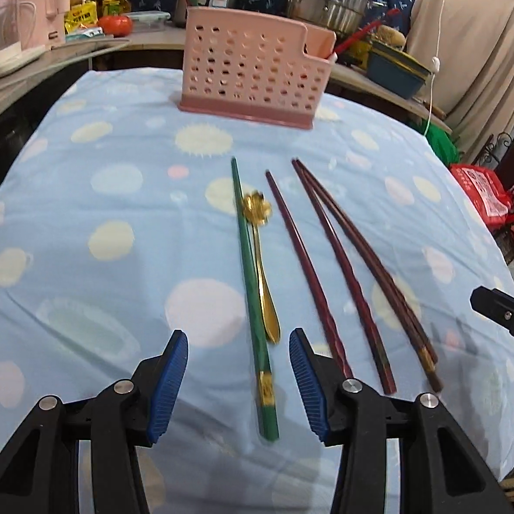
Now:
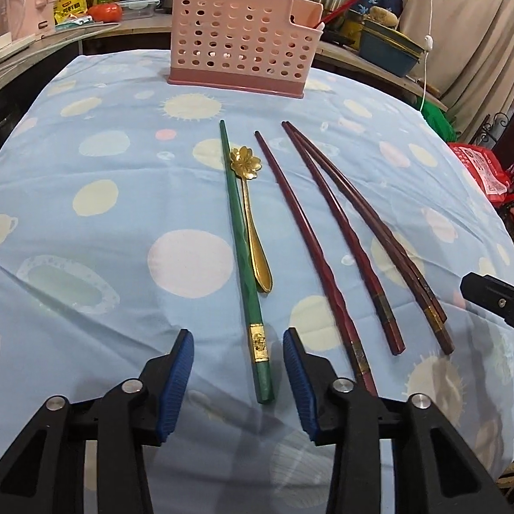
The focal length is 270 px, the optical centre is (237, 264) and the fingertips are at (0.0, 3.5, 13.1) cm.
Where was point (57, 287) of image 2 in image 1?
[78, 332]
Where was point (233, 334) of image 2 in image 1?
[243, 381]
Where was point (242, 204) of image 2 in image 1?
[253, 253]
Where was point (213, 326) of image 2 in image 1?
[224, 372]
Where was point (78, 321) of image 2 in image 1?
[101, 366]
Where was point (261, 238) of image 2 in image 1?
[270, 289]
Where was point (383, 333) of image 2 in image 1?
[378, 377]
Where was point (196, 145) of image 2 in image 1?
[208, 185]
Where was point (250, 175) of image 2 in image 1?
[261, 221]
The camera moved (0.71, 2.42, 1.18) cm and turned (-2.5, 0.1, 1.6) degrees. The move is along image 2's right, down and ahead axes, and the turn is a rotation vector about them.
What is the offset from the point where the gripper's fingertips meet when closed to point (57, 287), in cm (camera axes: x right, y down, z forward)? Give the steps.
Match in image 1: (78, 332)
Lens distortion: too large to triangulate
Depth ≈ 12.8 cm
Right of the camera ≈ -10.3 cm
Down from the camera ≈ 1.3 cm
Offset = (right, down, depth) - fingertips = (-10.3, 1.3, 12.8) - (0.0, 3.5, 13.1) = (-10.3, -2.2, -0.3) cm
Between the fingers? no
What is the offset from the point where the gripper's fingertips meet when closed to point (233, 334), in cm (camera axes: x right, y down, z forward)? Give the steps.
Match in image 1: (243, 381)
Lens distortion: too large to triangulate
Depth ≈ 13.3 cm
Right of the camera ≈ -0.2 cm
Down from the camera ≈ 3.6 cm
Offset = (right, down, depth) - fingertips = (-0.2, 3.6, 13.3) - (0.0, 3.5, 13.1) = (-0.2, 0.1, 0.2) cm
Between the fingers? yes
